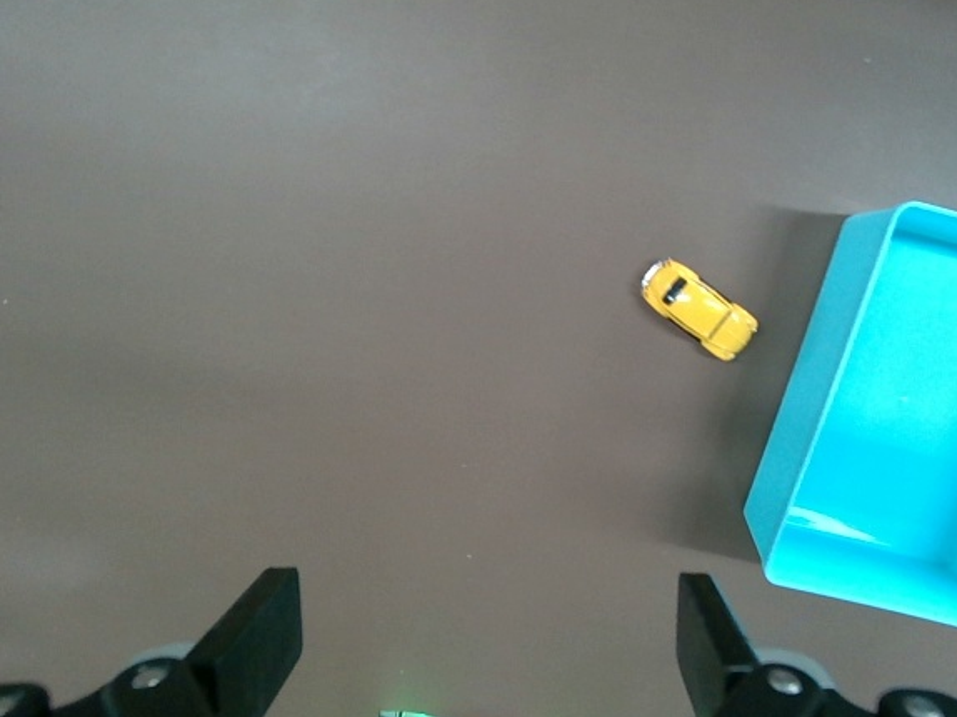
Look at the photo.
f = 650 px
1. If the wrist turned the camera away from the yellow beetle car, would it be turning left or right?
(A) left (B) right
(A)
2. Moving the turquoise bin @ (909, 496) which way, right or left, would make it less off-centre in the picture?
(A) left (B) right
(A)
